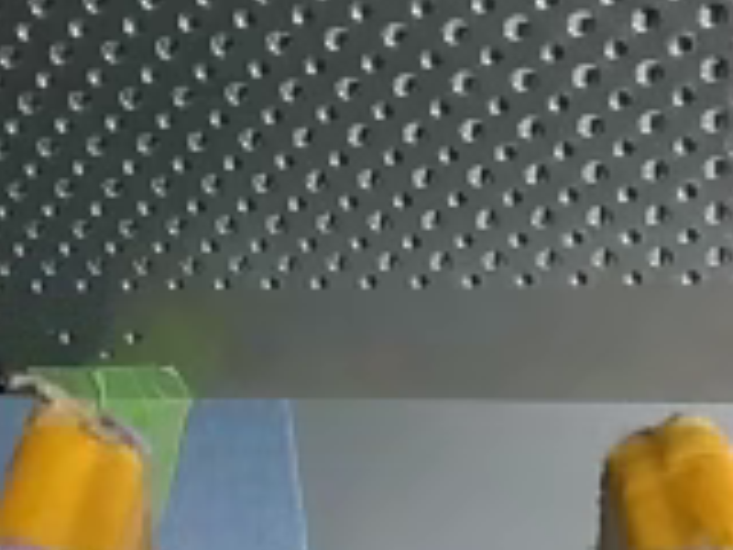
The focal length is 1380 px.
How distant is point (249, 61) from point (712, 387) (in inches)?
8.67

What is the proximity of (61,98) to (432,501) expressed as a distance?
539mm

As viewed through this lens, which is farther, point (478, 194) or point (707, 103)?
point (478, 194)

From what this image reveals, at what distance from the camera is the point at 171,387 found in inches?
23.42

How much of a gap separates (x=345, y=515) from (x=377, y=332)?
0.442m

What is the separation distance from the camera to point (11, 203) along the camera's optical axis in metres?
0.536

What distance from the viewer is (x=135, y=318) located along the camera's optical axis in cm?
56.9

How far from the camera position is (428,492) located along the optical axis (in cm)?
95.9

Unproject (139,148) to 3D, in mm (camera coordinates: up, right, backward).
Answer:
(46, -83, -504)

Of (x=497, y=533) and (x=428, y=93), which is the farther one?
(x=497, y=533)

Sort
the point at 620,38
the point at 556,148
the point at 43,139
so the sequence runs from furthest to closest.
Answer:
the point at 43,139, the point at 556,148, the point at 620,38

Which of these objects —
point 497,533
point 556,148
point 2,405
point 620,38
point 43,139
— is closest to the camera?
point 620,38

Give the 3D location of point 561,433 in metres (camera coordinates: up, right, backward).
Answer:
(-0.107, 0.132, -0.939)

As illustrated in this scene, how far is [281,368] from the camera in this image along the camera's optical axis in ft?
1.887

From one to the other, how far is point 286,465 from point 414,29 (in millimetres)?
380

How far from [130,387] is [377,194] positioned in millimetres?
167

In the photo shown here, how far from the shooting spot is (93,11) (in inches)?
18.32

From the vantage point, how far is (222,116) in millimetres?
490

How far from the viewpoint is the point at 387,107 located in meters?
0.474

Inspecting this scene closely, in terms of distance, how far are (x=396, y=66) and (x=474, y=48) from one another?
0.090ft

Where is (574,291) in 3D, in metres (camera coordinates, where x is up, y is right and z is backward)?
(-0.006, 0.078, -0.514)

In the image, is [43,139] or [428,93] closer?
[428,93]

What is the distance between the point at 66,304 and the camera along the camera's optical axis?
0.571 metres
